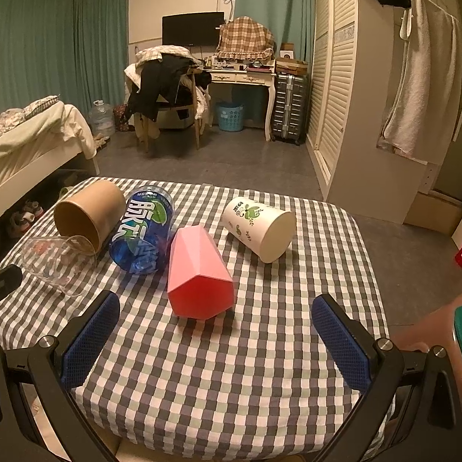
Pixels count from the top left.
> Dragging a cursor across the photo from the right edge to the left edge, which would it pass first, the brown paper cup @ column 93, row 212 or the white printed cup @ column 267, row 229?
the white printed cup
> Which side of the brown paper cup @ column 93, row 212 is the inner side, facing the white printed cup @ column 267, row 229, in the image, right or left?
right
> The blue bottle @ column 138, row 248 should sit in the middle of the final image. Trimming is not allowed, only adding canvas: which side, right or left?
left
